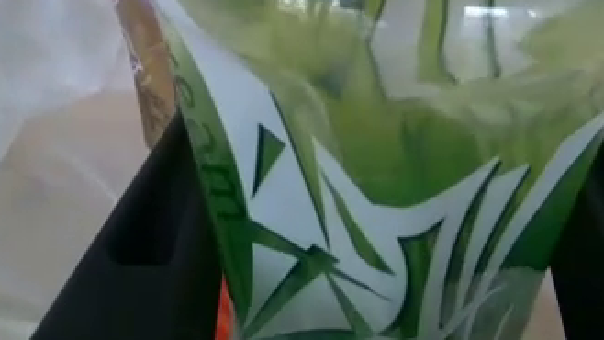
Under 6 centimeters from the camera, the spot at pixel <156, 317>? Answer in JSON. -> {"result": false}
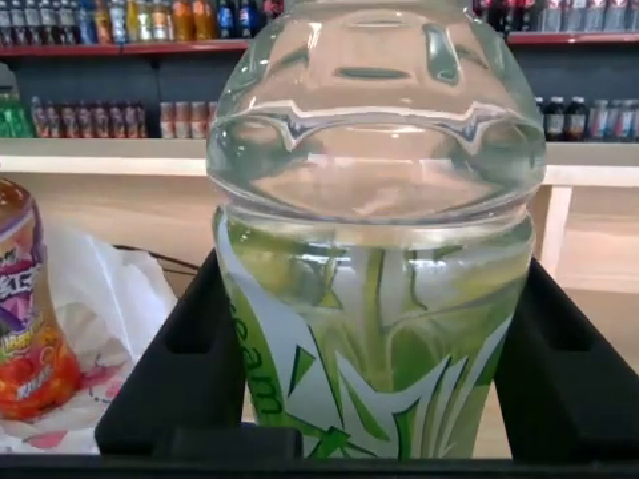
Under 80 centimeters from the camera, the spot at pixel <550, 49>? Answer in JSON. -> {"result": false}
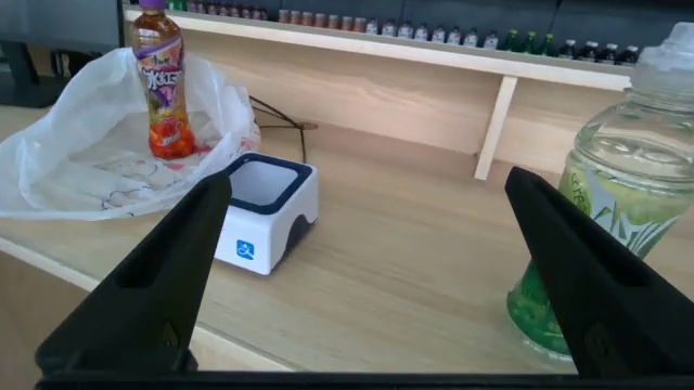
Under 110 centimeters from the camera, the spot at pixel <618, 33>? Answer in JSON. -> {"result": false}
